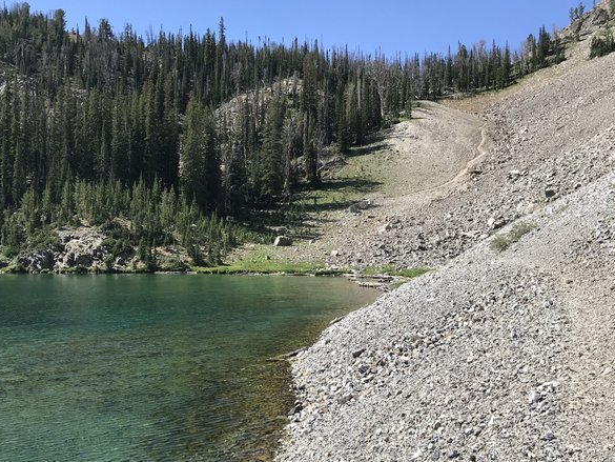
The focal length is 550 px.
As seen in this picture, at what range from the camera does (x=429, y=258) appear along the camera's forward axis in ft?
200

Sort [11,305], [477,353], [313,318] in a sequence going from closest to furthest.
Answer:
[477,353], [313,318], [11,305]

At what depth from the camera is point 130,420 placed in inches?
735

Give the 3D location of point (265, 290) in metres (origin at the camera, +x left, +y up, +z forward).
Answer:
(4.21, -5.98, 54.83)

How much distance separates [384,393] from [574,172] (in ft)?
160

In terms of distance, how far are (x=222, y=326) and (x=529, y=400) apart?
2542 centimetres

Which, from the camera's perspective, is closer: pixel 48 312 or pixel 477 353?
pixel 477 353

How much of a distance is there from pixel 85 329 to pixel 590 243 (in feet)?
97.7

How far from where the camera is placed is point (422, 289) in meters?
29.5

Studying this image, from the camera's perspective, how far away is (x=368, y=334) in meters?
24.9

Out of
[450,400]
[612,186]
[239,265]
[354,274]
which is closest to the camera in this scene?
[450,400]

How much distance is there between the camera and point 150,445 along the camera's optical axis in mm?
16608

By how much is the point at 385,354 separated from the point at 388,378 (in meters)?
2.38

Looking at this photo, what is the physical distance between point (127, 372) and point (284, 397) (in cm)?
845

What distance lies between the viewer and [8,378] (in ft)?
78.4

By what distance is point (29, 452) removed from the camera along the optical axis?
15930mm

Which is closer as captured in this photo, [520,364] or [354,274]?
[520,364]

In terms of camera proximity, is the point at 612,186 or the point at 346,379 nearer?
the point at 346,379

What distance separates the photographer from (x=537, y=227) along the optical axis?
31.7m

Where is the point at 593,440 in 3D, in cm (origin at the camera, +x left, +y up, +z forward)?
(-556, -408, 1100)

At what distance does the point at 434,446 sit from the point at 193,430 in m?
8.49

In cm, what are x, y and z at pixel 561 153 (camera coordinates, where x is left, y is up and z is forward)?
(-3354, 1023, 7510)

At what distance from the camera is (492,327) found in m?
19.8
